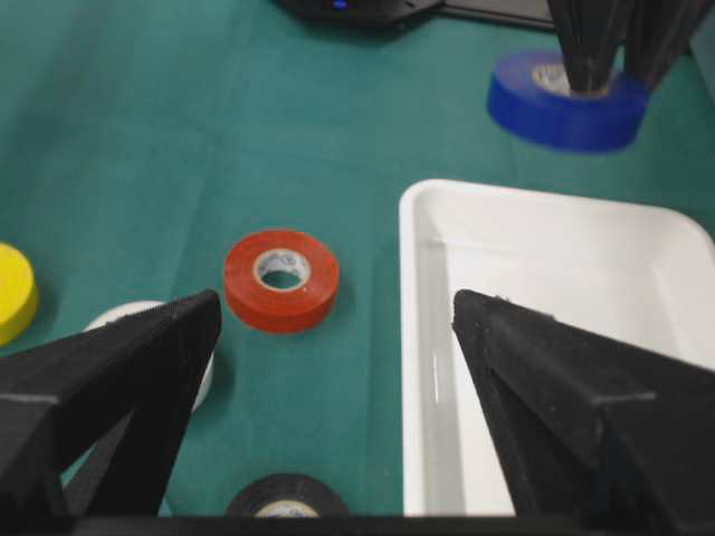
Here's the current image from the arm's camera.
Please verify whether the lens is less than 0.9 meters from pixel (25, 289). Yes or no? yes
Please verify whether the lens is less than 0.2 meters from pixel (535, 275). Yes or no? no
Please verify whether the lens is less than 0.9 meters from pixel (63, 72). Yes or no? yes
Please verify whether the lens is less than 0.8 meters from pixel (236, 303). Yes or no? yes
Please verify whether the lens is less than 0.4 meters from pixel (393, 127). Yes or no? no
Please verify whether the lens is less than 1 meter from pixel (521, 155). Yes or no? yes
